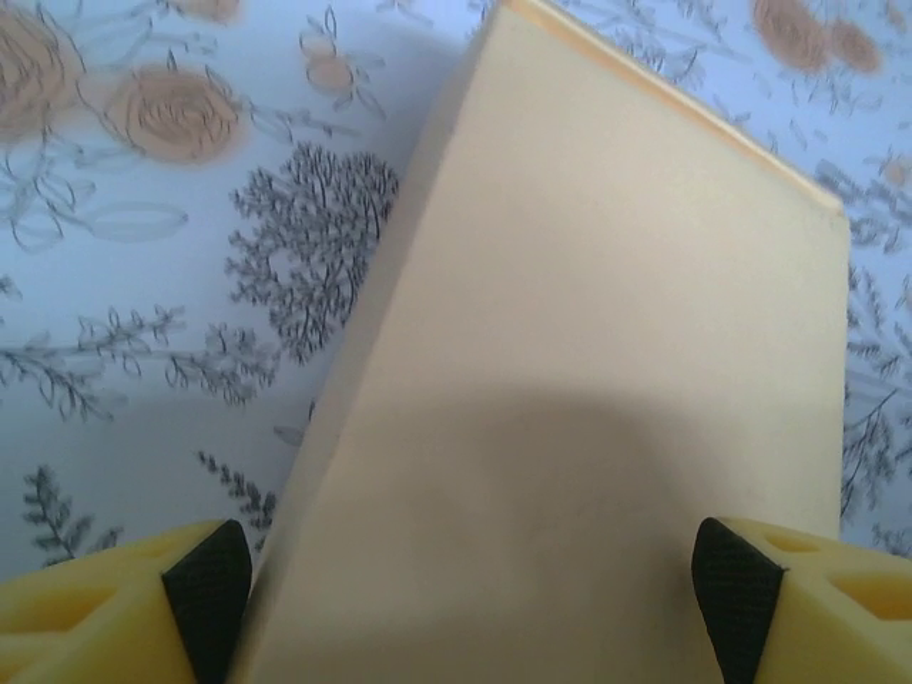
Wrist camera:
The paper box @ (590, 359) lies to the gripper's right.
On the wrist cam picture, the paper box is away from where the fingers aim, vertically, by 26 millimetres up.
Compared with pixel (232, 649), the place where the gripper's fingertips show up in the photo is higher.
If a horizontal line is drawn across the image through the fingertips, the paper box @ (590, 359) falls above it.
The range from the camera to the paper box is 99 millimetres.
